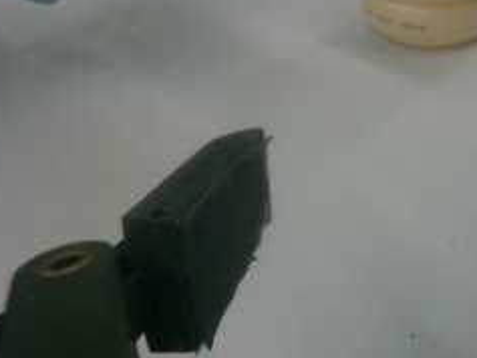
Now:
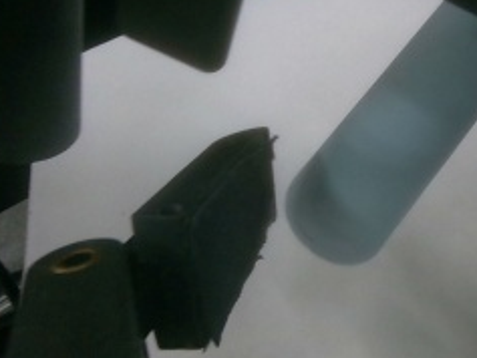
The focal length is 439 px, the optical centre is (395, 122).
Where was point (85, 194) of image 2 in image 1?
out of view
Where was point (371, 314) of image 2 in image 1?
[107, 167]
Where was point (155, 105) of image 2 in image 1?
out of view
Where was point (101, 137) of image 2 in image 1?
out of view
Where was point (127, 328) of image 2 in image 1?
on the gripper
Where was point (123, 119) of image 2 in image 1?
out of view
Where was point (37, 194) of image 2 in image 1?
out of view
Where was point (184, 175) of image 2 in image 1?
on the gripper
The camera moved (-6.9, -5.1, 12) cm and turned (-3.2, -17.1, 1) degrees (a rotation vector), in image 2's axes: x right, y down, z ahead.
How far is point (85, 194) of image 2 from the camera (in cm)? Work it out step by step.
In image 1: out of view, so can't triangulate
Depth ~ 22.7 cm
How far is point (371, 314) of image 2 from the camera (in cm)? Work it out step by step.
In image 1: (107, 167)
Lens distortion: small
Without the rotation = (107, 167) rotated by (3.2, 17.1, -1) degrees = (269, 141)
Disparity in y = 141 - 314 = -173 px
Pixels from centre = 141 - 122 = 19 px
Depth = (focal length * move down - pixels from centre * move ahead) / disparity = (439 * (-5.1) - 19 * 12) / (-173) = (-2238.9 - 228) / (-173) = -2466.9 / (-173) = 14.3 cm
